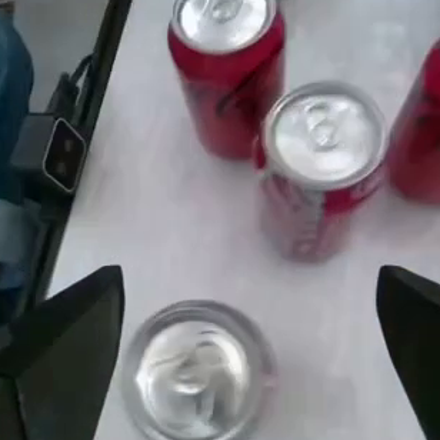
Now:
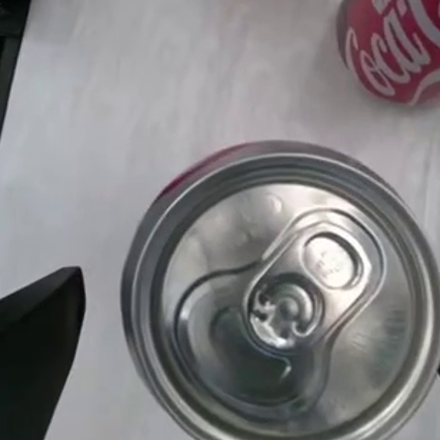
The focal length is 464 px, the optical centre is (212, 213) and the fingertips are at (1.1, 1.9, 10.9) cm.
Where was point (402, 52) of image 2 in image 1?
[283, 234]
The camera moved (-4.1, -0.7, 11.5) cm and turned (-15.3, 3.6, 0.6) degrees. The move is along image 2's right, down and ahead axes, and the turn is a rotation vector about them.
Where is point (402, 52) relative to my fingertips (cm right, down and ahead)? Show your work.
Same point in image 1: (283, 234)
Lens distortion: small
With the camera's turn undone = (283, 234) rotated by (15.3, -3.6, -0.6) degrees = (254, 108)
Shift in x = 254 - 402 = -148 px
Pixels from centre = 254 - 212 = 42 px
Depth = (focal length · move right - pixels from centre · move ahead) / shift = (464 · (-4.1) - 42 · 11.5) / (-148) = (-1902.4 - 483) / (-148) = -2385.4 / (-148) = 16.1 cm
Right of the camera = (x - centre x) · depth / focal length = (402 - 212) · 16.1 / 464 = 6.6 cm
Down from the camera = (y - centre y) · depth / focal length = (52 - 213) · 16.1 / 464 = -5.6 cm
From the fingertips = (right, down, depth) - fingertips = (6.6, -5.6, 16.1) - (1.1, 1.9, 10.9) = (5.5, -7.5, 5.2) cm
Between the fingers? no
